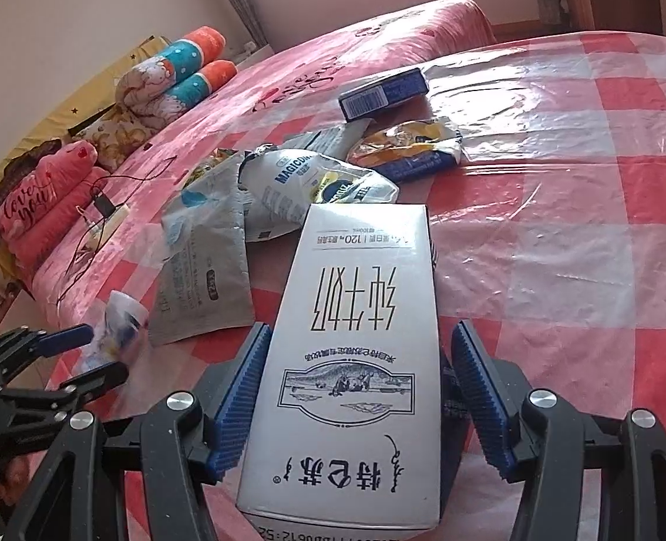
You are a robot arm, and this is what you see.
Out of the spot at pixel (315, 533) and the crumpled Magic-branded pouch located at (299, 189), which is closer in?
The spot at pixel (315, 533).

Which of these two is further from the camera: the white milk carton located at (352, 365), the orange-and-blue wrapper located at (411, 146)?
The orange-and-blue wrapper.

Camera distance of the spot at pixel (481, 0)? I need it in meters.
About 1.735 m.

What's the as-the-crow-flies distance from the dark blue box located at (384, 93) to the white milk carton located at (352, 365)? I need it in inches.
About 9.1 in.

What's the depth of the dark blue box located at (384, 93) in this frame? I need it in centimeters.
About 25.9 cm.

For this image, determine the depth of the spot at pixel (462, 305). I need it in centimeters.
About 15.0 cm.

